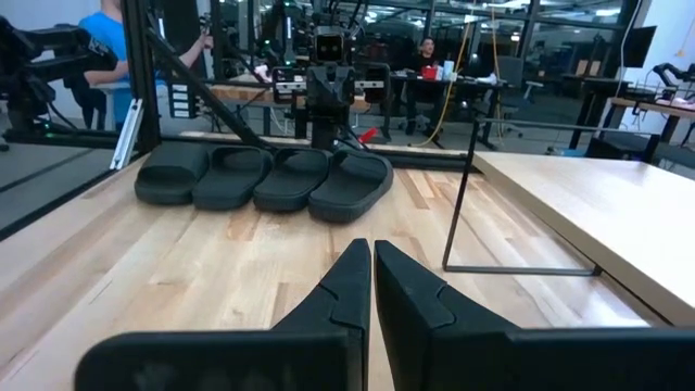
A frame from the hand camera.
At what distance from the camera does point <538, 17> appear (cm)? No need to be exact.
Estimated at 438 centimeters.
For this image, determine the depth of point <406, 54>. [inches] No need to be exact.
Point <406, 54> sits about 177 inches away.
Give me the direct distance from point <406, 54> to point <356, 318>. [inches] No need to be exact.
My estimate is 190 inches.
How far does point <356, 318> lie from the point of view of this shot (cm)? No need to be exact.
I'd estimate 6 centimeters.
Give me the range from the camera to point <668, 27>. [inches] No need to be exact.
It's 140 inches away.
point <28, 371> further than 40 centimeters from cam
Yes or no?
no
